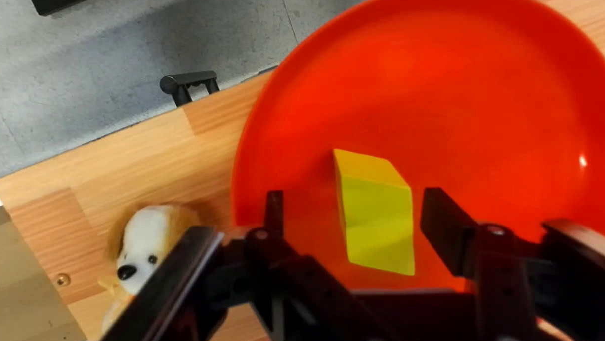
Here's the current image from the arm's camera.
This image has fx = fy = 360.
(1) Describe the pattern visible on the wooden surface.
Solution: It is made of light and darker brown strips of wood joined together, with visible grain.
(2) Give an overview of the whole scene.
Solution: A black gripper is positioned over a yellow block on a large, round, orange-red plate. The plate is on a wooden surface, with a white and tan plush dog beside it. A grey floor is visible beyond the edge of the wood.
(3) Tell me: pixel (424, 170) or the yellow cube at (378, 218), which is nearer the camera?
Solution: It looks like the yellow cube at (378, 218) is nearer.
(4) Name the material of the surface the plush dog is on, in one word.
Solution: Wood
(5) At what distance from the camera does pixel (3, 324) appear?
Solution: 0.306 m from the camera.
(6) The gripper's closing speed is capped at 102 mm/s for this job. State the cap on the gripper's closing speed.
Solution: 102 mm/s
